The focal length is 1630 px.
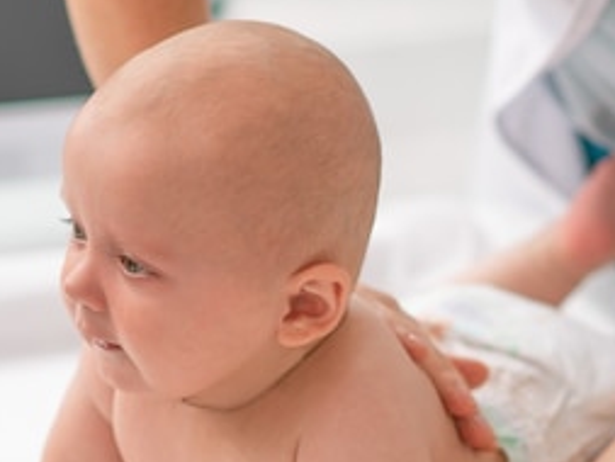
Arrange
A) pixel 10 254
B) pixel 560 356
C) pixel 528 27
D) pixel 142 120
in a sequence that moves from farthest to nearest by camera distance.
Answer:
pixel 10 254 → pixel 528 27 → pixel 560 356 → pixel 142 120

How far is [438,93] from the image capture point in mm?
2974

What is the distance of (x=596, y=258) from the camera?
1710 millimetres

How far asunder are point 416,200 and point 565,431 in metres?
0.75

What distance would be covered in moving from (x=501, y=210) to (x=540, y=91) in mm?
178

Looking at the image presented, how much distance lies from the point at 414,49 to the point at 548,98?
3.92ft

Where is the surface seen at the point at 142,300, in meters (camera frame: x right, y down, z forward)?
(-0.10, 0.04, 1.04)

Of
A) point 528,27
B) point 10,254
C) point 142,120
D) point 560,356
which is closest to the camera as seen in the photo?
point 142,120

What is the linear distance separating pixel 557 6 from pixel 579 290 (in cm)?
36

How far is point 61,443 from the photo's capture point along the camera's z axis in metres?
1.24

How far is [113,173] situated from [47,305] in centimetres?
82

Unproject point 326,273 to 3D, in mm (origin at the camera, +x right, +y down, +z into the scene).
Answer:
(13, 28, 1057)

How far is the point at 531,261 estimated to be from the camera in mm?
1694

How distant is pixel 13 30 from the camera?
2.10 m

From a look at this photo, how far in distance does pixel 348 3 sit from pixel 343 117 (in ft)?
7.27

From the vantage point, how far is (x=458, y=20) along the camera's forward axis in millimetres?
3152

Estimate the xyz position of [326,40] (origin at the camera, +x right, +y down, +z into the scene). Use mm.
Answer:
(36, -352, 3053)

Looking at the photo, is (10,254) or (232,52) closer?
(232,52)

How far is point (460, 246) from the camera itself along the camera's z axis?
1.90m

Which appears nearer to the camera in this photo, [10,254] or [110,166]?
[110,166]

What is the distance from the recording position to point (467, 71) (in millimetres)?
3031

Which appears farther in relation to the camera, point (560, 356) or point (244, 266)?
point (560, 356)

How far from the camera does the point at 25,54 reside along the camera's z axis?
83.6 inches
